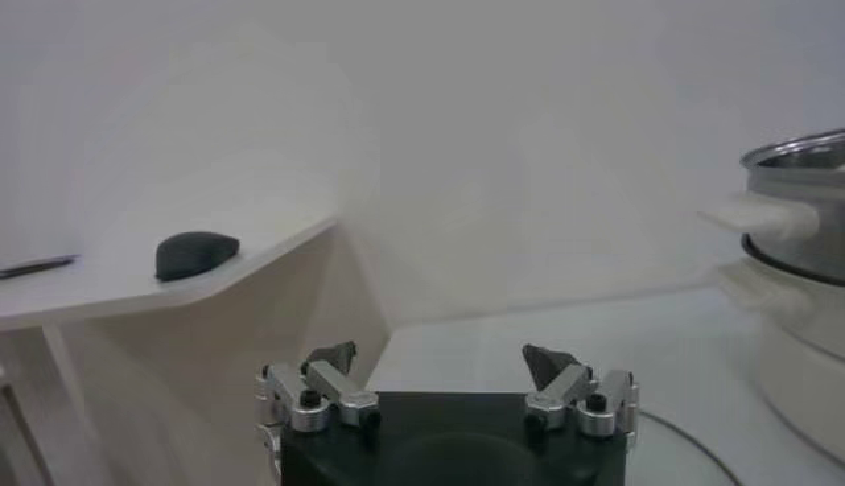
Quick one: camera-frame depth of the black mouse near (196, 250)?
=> Approx. 0.441m.
